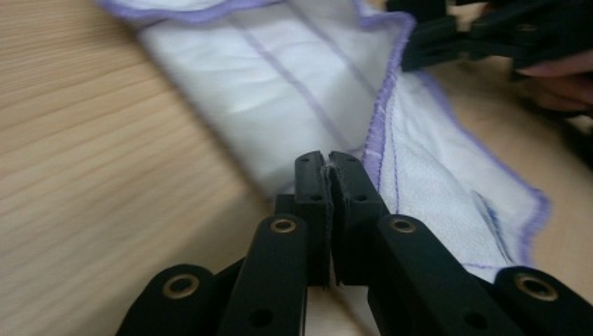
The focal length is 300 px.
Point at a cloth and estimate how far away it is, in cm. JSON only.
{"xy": [280, 91], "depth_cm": 12.3}
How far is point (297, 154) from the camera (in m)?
0.109
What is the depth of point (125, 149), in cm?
11.2
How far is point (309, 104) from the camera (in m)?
0.126
